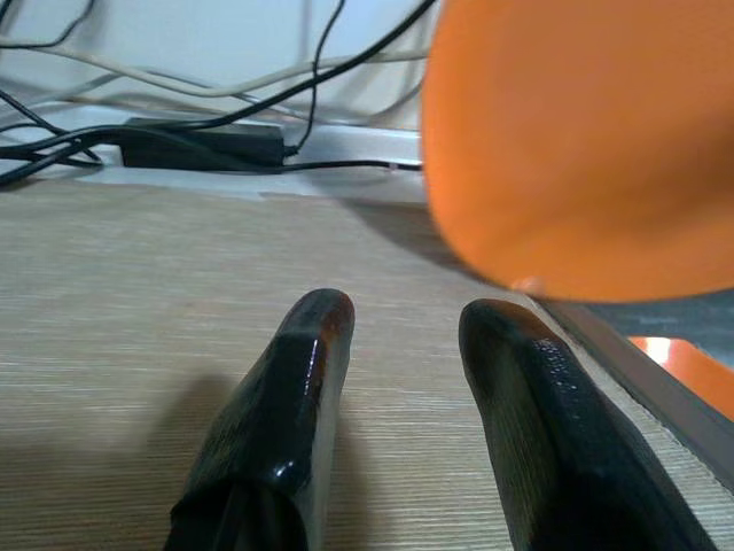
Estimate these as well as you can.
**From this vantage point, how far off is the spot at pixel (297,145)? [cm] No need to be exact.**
44

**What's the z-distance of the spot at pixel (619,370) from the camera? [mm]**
195

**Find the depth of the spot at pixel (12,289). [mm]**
199

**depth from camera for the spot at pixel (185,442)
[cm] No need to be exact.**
13

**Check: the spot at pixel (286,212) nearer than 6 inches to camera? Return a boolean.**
False

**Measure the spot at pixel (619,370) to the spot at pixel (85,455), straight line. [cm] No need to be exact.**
20

